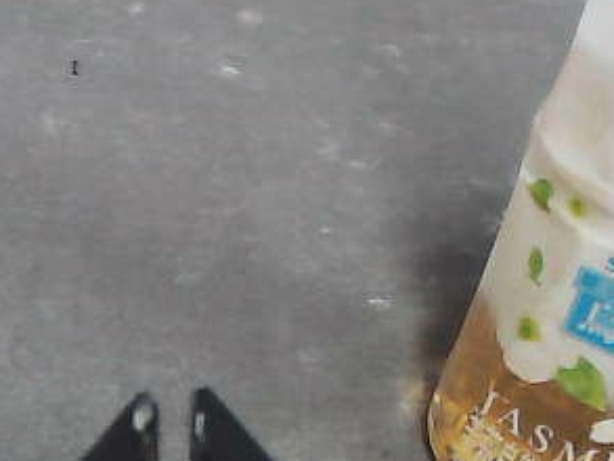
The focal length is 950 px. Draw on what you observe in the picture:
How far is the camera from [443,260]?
1.219 feet

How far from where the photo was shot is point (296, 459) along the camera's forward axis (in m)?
0.278

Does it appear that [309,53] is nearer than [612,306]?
No

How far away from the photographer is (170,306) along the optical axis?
0.321 m

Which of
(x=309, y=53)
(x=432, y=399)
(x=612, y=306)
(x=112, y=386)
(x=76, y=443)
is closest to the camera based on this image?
(x=612, y=306)

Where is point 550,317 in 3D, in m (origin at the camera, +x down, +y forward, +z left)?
(0.020, 0.238, -0.057)

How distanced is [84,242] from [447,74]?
0.813ft

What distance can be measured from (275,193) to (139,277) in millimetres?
82

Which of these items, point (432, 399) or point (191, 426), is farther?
point (432, 399)

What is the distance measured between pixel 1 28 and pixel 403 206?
0.754 feet

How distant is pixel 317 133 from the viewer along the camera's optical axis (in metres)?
0.438

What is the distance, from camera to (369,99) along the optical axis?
1.562 ft

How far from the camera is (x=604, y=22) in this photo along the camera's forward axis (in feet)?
0.698

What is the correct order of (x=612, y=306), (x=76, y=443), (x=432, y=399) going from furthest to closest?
(x=432, y=399) → (x=76, y=443) → (x=612, y=306)

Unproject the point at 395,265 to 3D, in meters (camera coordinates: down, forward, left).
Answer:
(0.013, 0.365, -0.032)

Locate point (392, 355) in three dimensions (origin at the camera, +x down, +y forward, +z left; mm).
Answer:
(41, 323, -28)

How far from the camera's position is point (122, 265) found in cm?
33.5

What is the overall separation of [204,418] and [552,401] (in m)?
0.152

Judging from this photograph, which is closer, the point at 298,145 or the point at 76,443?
the point at 76,443

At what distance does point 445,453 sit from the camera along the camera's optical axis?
11.06 inches

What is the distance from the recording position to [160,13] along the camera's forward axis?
1.709 feet

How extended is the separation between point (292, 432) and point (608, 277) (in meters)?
0.107

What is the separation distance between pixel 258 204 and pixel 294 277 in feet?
0.156
